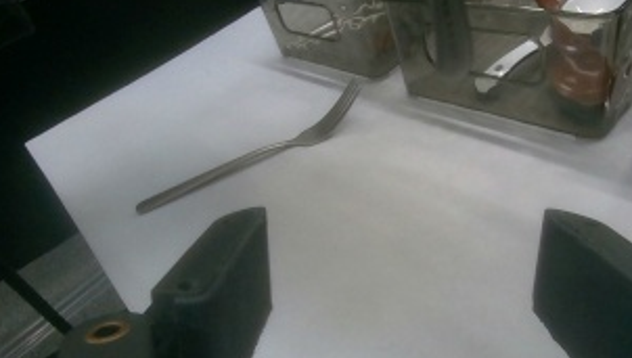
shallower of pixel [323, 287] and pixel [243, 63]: pixel [323, 287]
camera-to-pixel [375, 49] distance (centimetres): 36.6
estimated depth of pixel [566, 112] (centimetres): 24.8
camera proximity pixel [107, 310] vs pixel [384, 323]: pixel [384, 323]
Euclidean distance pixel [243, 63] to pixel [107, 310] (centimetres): 101.8
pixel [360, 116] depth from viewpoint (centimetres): 35.2
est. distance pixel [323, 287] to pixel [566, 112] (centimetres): 16.9
